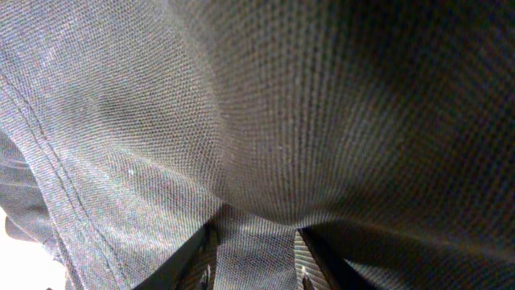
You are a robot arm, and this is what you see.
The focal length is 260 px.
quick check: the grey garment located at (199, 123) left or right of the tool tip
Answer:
left
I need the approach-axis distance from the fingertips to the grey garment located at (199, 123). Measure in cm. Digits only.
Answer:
0.5
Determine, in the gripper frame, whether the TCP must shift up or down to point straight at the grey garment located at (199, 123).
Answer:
up
